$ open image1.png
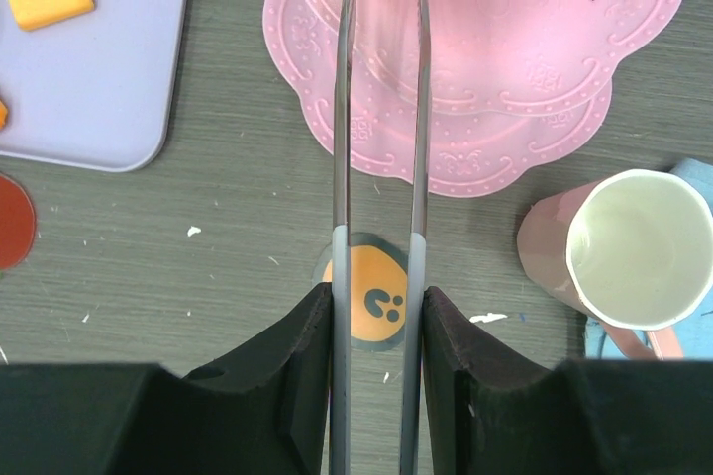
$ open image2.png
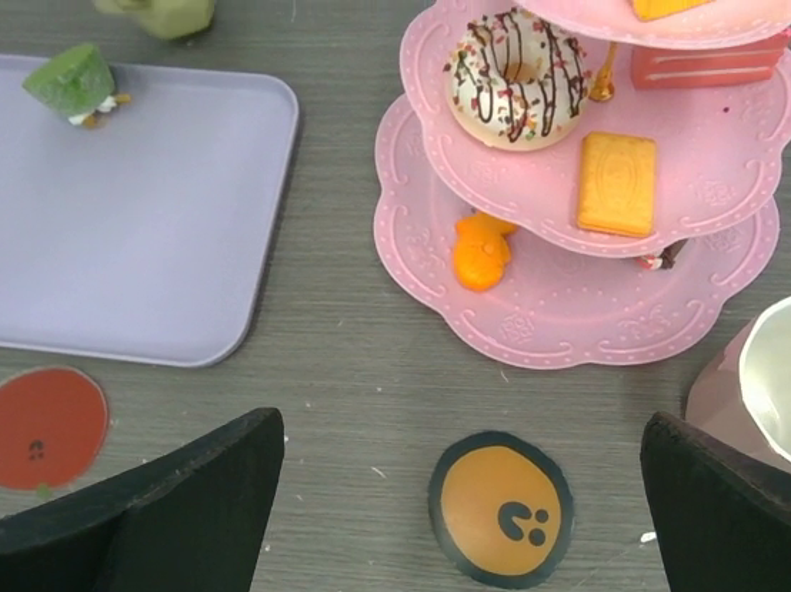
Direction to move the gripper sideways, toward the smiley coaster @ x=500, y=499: right.
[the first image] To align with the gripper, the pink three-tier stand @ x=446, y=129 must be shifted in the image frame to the left.
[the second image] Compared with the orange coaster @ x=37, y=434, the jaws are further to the right in the image.
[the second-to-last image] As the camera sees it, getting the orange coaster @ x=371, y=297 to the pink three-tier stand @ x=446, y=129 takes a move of 0.056 m right, 0.127 m up and 0.007 m back.
